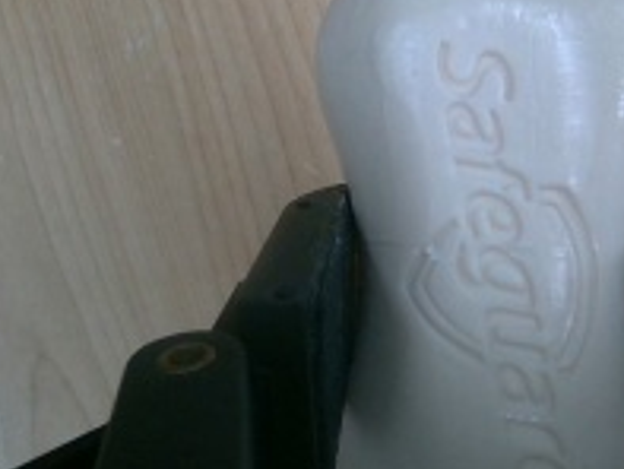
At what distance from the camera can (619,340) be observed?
3.16 inches

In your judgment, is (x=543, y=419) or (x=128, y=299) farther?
(x=128, y=299)

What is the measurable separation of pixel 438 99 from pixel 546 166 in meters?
0.015

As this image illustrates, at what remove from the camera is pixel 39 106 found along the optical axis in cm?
19.7

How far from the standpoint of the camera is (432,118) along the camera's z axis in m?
0.081

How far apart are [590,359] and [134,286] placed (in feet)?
0.447

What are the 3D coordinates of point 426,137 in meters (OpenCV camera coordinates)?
(0.014, -0.012, 0.081)

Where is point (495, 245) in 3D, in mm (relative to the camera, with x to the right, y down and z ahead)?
(22, 1, 81)

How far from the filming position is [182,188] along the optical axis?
0.192 meters

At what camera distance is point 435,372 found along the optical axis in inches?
3.26

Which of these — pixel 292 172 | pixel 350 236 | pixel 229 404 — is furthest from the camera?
pixel 292 172

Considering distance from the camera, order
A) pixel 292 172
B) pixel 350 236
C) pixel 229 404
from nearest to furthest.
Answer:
pixel 229 404, pixel 350 236, pixel 292 172

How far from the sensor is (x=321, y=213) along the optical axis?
0.297 feet

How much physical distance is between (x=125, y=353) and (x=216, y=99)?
0.070 metres

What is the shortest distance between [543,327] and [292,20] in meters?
0.138

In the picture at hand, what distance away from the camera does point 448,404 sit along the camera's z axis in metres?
0.082

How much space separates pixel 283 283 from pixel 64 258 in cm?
13.2

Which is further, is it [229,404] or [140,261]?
[140,261]

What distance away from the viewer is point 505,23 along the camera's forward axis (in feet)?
0.255

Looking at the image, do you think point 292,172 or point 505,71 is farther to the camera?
point 292,172

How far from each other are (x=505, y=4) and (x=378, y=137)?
0.072 ft

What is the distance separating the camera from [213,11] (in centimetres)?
19.5

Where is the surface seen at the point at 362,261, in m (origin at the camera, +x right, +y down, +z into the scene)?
(0.007, 0.004, 0.091)
